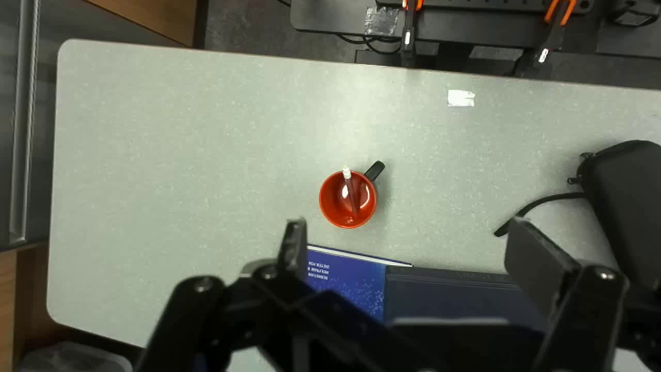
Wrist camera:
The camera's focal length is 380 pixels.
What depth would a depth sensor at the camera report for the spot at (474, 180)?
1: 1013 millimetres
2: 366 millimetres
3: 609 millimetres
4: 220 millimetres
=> 3
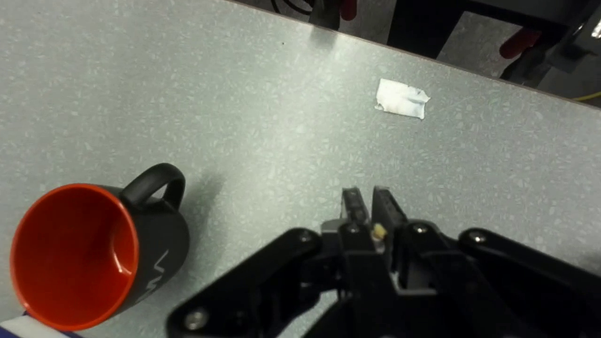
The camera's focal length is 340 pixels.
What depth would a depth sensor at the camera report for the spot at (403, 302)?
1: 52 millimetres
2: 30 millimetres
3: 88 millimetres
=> 3
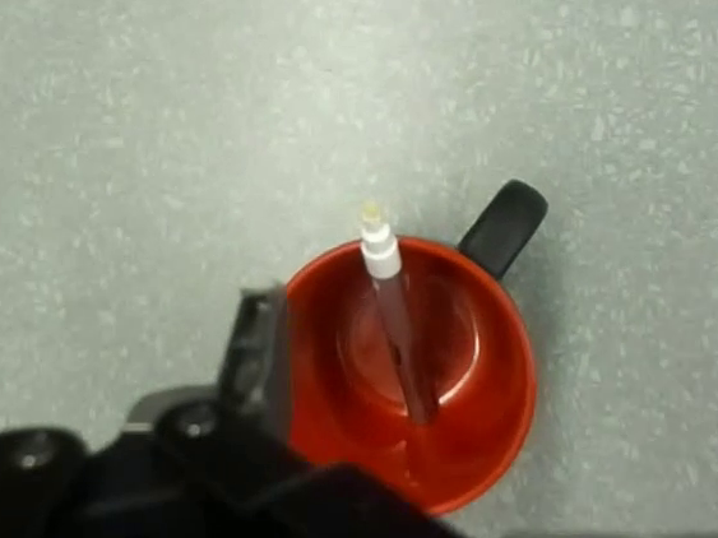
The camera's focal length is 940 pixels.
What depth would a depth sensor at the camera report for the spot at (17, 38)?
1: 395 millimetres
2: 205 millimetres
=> 1
